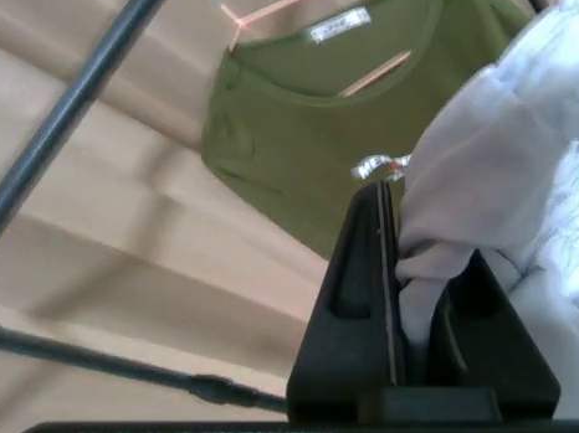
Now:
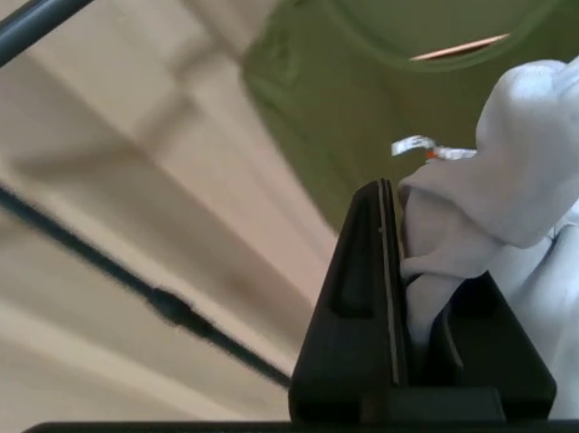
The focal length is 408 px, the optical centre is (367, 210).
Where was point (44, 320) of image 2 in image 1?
out of view
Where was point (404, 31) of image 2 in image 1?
[326, 77]
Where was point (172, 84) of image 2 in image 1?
[145, 191]
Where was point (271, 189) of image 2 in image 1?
[266, 249]
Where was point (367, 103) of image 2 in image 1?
[319, 146]
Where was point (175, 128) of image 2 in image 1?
[161, 227]
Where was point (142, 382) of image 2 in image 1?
out of view
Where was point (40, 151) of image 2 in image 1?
[50, 293]
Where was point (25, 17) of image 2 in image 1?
[4, 188]
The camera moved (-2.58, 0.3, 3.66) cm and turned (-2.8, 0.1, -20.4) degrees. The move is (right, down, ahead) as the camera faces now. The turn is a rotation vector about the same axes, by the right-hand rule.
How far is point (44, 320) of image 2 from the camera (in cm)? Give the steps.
In image 1: out of view, so can't triangulate
Depth ~ 58.8 cm
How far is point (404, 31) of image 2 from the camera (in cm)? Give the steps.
In image 1: (326, 77)
Lens distortion: small
With the camera's turn undone = (326, 77) rotated by (2.8, -0.1, 20.4) degrees = (378, 49)
Shift in x = 378 - 404 = -26 px
Pixels from centre = 378 - 367 = 11 px
Depth = (focal length * move right - pixels from centre * move ahead) / shift = (408 * (-2.58) - 11 * 3.66) / (-26) = (-1052.64 - 40.26) / (-26) = -1092.9 / (-26) = 42.0 cm
